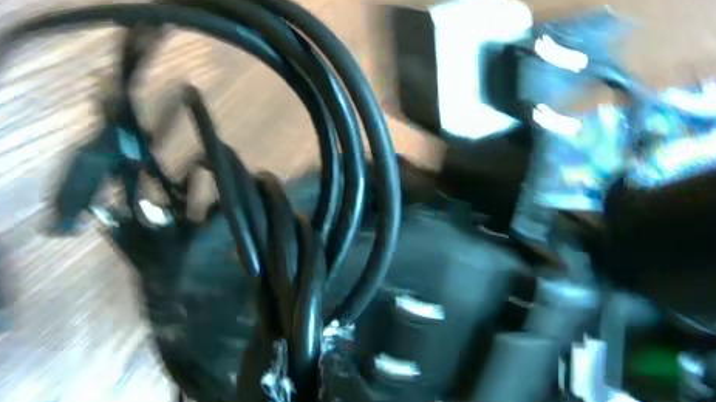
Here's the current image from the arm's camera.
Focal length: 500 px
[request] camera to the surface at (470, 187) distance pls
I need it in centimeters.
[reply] Depth: 17.3 centimeters.
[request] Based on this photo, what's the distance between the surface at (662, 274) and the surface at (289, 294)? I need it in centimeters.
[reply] The distance is about 13.7 centimeters.
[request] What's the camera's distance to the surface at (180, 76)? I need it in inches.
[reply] Around 14.4 inches.
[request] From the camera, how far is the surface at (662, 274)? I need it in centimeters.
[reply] 17.1 centimeters.
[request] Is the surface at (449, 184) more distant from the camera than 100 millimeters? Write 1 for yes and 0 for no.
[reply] 1
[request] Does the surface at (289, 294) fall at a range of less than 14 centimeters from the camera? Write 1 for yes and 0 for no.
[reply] 1
